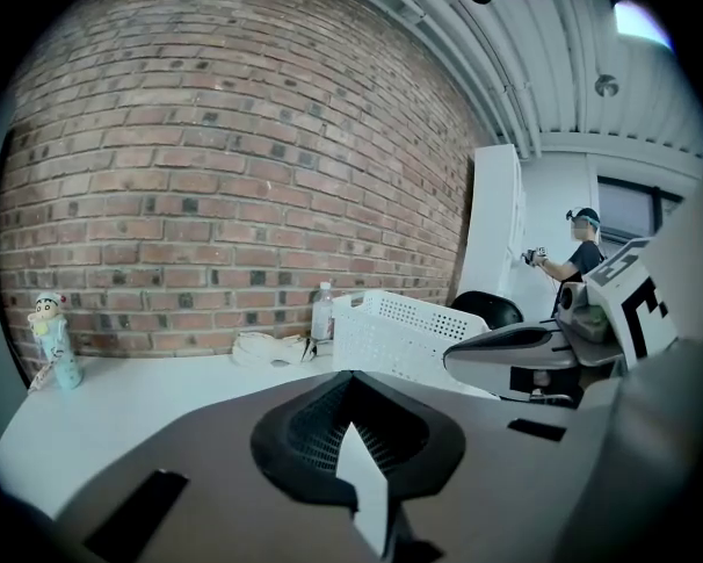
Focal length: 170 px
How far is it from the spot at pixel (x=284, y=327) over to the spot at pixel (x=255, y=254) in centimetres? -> 24.0 cm
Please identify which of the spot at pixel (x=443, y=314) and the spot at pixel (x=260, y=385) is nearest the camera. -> The spot at pixel (x=260, y=385)
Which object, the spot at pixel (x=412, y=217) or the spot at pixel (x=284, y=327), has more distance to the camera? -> The spot at pixel (x=412, y=217)
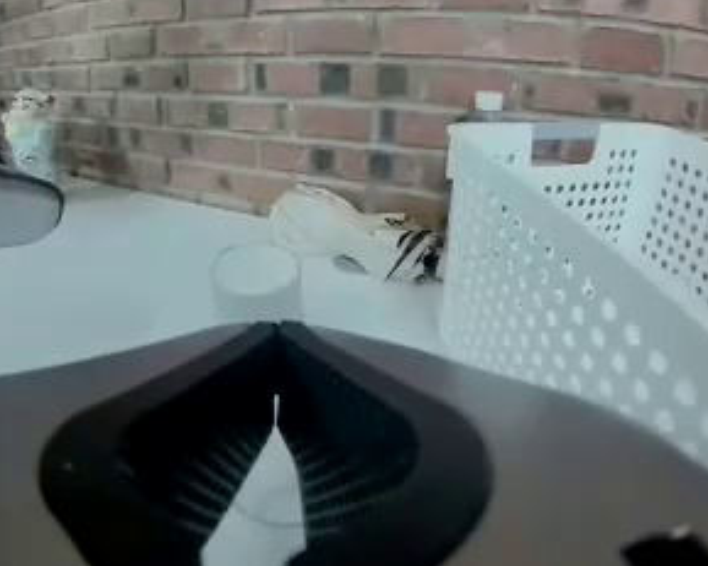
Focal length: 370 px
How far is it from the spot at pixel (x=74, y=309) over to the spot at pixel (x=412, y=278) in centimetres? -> 39.7 cm
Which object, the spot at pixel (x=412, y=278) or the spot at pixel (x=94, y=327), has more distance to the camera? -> The spot at pixel (x=412, y=278)
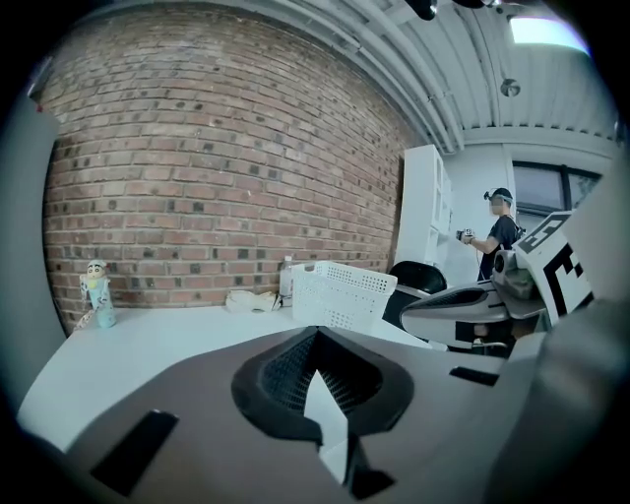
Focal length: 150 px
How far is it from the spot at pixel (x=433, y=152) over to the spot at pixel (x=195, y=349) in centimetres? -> 171.6 cm
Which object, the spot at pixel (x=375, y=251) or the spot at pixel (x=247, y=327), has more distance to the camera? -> The spot at pixel (x=375, y=251)
